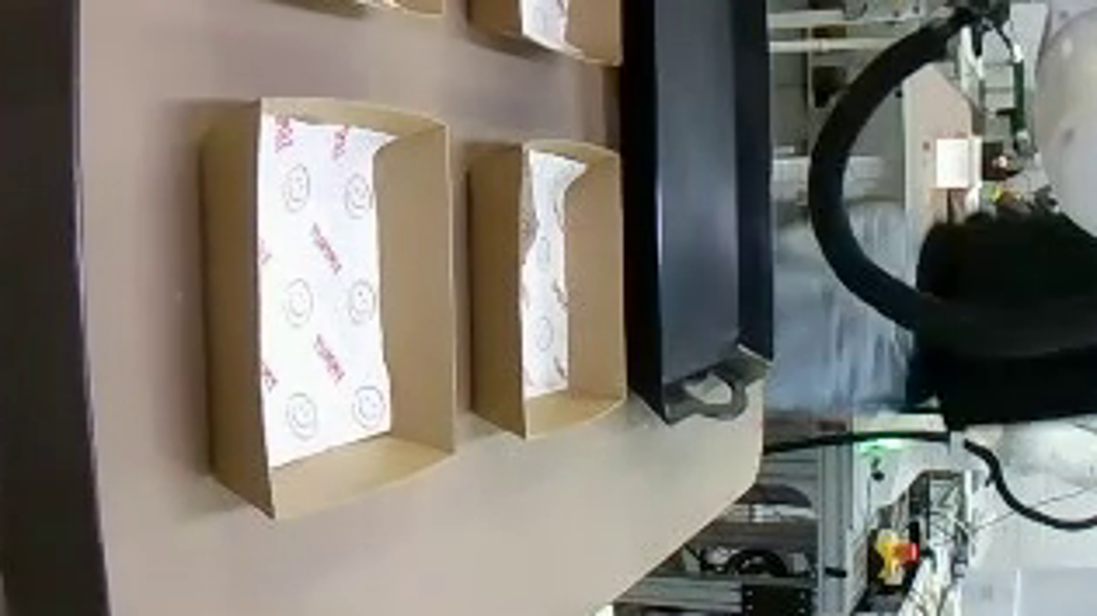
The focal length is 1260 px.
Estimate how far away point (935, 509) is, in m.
2.89
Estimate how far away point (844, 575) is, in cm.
247.4
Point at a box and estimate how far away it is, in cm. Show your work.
Position in the image: (412, 172)
Edges: (324, 101), (336, 501)
Size in the image = sqrt((336 - 324)**2 + (501 - 101)**2) = 400 px
True size ~ 15.4 cm
Distance from the camera = focal length * true size / size in the image = 1260 * 15.4 / 400 = 48.5 cm
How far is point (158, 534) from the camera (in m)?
0.40
